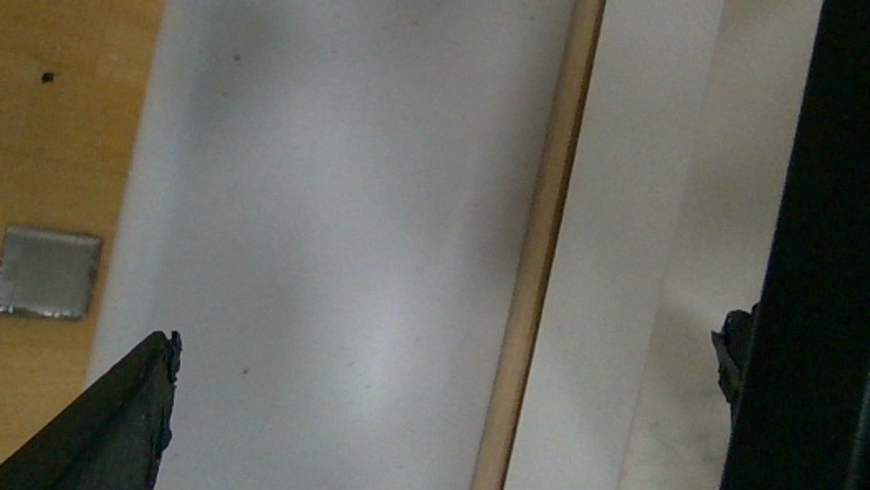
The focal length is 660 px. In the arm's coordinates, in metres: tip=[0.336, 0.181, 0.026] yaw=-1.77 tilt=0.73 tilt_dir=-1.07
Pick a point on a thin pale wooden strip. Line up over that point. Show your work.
Thin pale wooden strip: pixel (554, 197)
Spot straight below the gripper: (164, 229)
Gap right in the image ≈ 0.156 m
Gap up in the image ≈ 0.005 m
Image right, in the arm's axes = (cos(yaw), sin(yaw)) = (cos(-1.77), sin(-1.77)) = (-0.198, -0.980)
Image up, in the arm's axes = (-sin(yaw), cos(yaw)) = (0.980, -0.198)
Move = gap right × image right + gap up × image up = 0.156 × (-0.198, -0.980) + 0.005 × (0.980, -0.198) = (-0.026, -0.154) m
Target = tip + move = (0.336, 0.181) + (-0.026, -0.154) = (0.310, 0.027) m
Distance to move = √((-0.026)² + (-0.154)²) = 0.156 m
Lined up before the move (within 0.02 m)? 0.156 ≥ 0.02, so no
